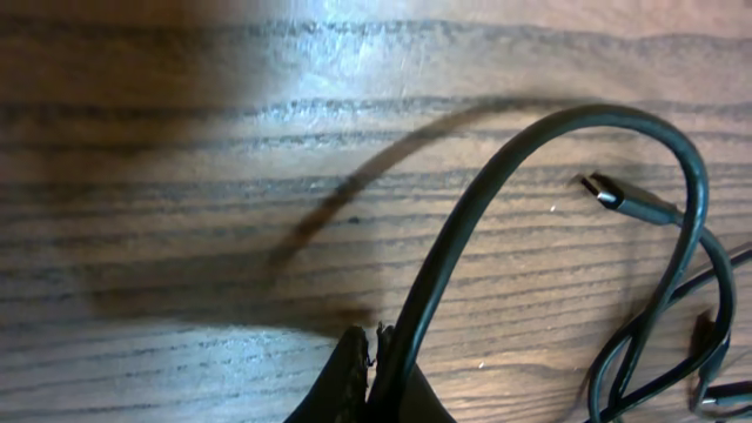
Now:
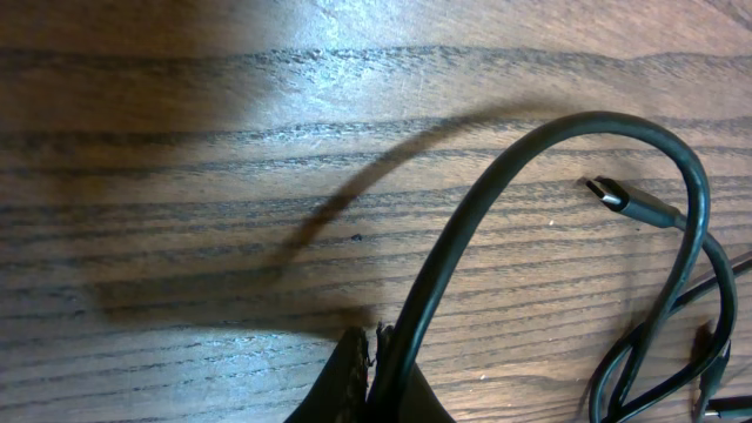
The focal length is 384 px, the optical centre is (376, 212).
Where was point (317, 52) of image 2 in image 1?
[314, 25]
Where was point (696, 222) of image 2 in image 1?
[694, 212]
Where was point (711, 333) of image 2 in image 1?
[712, 321]
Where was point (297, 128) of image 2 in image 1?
[293, 105]
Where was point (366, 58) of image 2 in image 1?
[364, 32]
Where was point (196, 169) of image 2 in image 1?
[187, 147]
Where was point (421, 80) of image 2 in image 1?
[421, 57]
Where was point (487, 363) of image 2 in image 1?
[485, 351]
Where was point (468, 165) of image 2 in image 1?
[468, 147]
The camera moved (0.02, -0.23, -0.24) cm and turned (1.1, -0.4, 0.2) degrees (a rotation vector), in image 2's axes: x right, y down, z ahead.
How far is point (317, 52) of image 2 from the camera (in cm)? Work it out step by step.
Match in image 1: (314, 25)
Lens distortion: small
With the camera's turn undone = (314, 25) rotated by (-1.1, 0.4, -0.2) degrees = (317, 34)
Parallax in y = 34 - 52 = -18 px
Pixels from centre = 34 - 212 = -178 px
Depth = (focal length · move down - pixels from centre · move ahead) / parallax = (384 · (-0.23) - (-178) · (-0.24)) / (-18) = (-88.32 - 42.72) / (-18) = -131.04 / (-18) = 7.3 cm
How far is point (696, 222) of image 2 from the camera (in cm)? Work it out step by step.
Match in image 1: (694, 212)
Lens distortion: small
With the camera's turn undone = (694, 212) rotated by (-1.1, 0.4, -0.2) degrees = (699, 218)
Parallax in y = 218 - 222 = -4 px, too small to triangulate
Depth ≈ 12.2 cm
